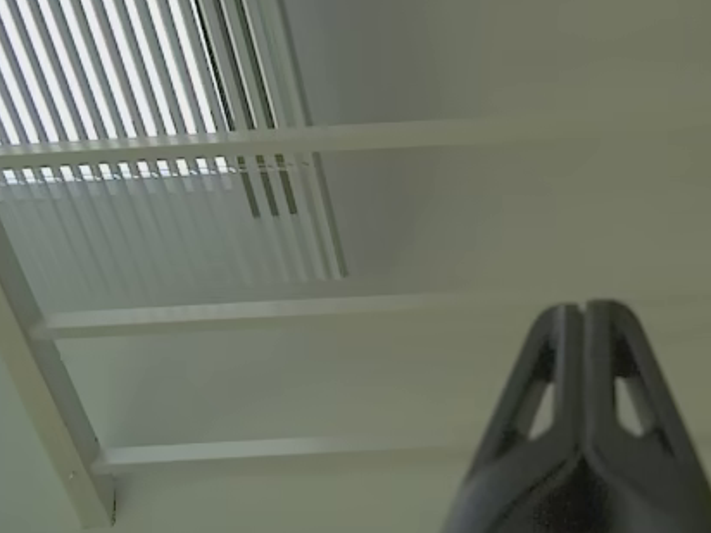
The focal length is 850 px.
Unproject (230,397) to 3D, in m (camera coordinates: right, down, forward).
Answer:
(-0.147, 0.163, 1.105)

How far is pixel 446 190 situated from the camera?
1042mm

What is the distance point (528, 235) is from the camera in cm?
106.0

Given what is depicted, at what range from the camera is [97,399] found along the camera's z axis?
1.138 metres

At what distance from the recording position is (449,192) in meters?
1.045

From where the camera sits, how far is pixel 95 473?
1.133 metres

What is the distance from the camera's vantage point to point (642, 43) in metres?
0.939

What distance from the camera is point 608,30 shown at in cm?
93.8

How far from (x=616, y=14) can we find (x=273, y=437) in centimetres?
65.2

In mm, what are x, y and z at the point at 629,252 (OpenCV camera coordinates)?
(347, -16, 1037)

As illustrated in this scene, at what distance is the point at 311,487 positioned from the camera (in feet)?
3.598

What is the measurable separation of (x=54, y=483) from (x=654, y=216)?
0.845 metres

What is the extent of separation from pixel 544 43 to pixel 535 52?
0.015 metres

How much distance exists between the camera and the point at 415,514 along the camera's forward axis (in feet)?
3.455

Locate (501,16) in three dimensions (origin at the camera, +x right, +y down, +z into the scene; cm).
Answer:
(16.5, -28.5, 94.9)
